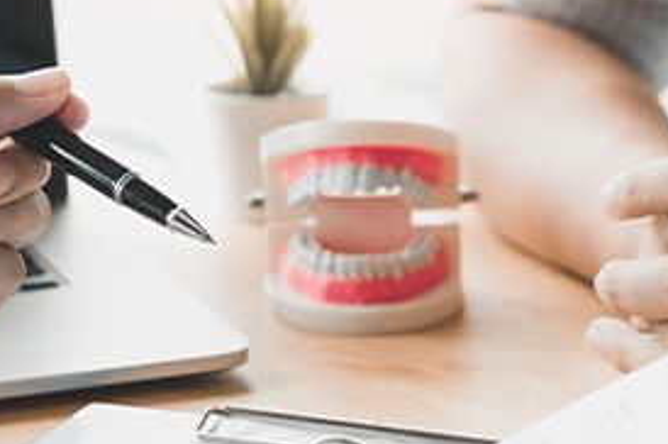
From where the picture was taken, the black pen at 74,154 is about 1.04 meters away.
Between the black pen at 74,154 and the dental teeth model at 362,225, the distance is 0.18 meters.
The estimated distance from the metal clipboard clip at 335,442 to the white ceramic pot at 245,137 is 0.32 meters.
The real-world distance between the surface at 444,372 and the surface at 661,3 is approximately 0.36 meters.
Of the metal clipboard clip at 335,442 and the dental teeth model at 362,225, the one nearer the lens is the metal clipboard clip.
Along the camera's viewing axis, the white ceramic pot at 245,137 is 1.31 meters out.
